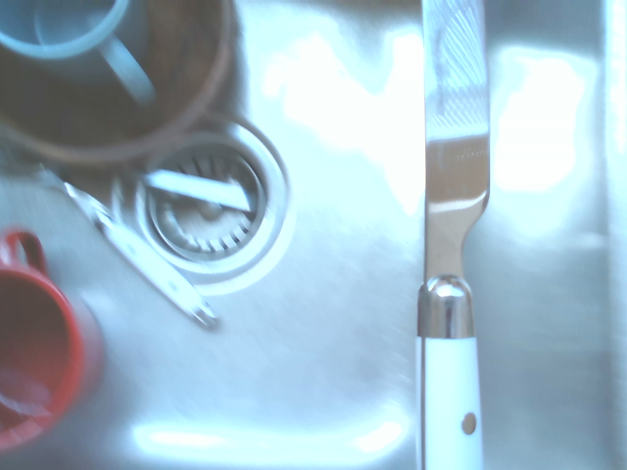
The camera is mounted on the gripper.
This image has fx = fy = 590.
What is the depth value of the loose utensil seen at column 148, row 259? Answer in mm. 381 millimeters
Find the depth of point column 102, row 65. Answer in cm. 33.9 centimeters
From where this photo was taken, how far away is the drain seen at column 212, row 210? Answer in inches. 16.0 inches
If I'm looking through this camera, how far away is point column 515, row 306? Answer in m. 0.398 meters
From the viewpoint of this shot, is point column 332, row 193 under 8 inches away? No
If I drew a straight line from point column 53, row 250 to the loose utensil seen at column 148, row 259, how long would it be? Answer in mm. 65 millimeters
